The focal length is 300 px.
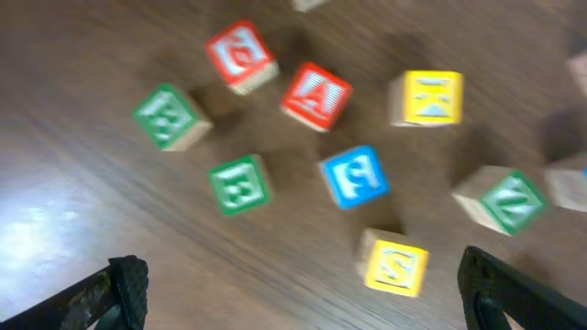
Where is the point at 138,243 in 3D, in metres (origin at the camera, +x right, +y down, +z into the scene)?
(-0.112, 0.056, 0.213)

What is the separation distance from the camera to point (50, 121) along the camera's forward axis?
0.21 m

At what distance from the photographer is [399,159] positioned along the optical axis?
0.21m

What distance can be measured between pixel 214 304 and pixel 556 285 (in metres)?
0.24

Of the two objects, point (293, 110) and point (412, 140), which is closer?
point (293, 110)

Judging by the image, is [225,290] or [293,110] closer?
[293,110]

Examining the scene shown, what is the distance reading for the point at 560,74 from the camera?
0.663 feet

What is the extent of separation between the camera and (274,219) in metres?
0.21

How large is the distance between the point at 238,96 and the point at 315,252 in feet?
0.40

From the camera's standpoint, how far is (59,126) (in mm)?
210

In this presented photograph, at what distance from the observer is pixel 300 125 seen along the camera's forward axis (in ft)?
0.68

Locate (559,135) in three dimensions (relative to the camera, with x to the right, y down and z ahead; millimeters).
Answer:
(184, -21, 204)

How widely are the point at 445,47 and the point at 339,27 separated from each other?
7.4 centimetres

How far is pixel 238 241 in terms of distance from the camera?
211mm

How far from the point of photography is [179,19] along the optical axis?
0.673ft

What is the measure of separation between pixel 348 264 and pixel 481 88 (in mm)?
153

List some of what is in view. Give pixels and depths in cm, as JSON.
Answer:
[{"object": "cube", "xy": [315, 96], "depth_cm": 17.6}]
